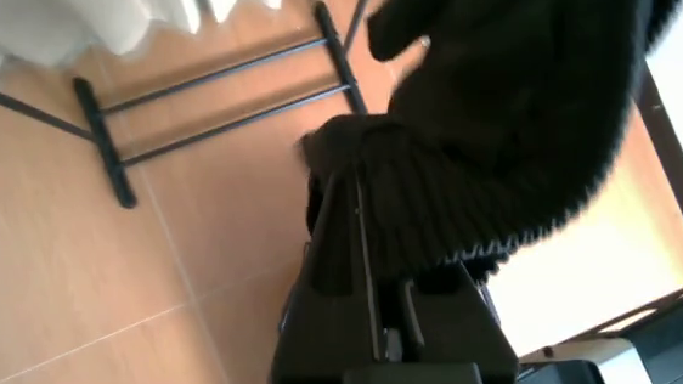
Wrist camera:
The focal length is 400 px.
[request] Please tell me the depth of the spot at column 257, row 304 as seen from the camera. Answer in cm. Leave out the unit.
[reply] 118.8
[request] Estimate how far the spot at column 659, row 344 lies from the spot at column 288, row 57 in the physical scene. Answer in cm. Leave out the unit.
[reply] 112.8
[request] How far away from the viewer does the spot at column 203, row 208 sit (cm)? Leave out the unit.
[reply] 118.2
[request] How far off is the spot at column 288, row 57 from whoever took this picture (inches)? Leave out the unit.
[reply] 48.9
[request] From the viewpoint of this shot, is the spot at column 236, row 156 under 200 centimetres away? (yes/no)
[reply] Yes.
